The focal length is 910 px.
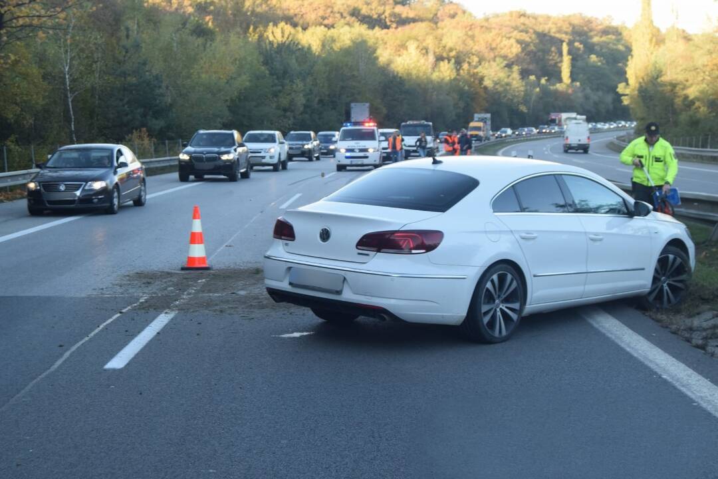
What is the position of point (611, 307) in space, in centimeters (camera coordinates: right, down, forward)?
(257, 69, 929)

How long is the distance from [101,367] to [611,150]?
248 feet

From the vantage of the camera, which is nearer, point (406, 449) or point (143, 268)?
point (406, 449)

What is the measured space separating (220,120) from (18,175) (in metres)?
40.1

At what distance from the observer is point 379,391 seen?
6125 mm

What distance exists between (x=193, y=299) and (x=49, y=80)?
40.2 m

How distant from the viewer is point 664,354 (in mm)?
7172

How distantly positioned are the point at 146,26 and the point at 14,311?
6129cm

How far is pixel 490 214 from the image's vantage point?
24.5ft

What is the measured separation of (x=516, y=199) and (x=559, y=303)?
40.6 inches

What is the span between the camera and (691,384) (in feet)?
20.7

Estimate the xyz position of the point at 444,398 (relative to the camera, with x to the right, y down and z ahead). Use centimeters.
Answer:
(56, 104, 595)

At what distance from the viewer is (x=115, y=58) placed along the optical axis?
53.2m

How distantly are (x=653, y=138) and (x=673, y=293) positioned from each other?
386cm

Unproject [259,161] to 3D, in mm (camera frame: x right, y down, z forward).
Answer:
(-4135, -3250, 37938)

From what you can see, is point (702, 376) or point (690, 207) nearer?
point (702, 376)

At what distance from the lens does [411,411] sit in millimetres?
5656

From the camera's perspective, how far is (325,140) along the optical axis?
61.2 metres

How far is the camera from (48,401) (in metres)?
5.83

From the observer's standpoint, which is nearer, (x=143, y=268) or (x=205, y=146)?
(x=143, y=268)

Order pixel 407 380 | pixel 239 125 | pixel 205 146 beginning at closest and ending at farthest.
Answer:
pixel 407 380
pixel 205 146
pixel 239 125

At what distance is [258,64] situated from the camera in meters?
77.2

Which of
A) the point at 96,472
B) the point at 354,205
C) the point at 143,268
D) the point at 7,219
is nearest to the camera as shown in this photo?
the point at 96,472
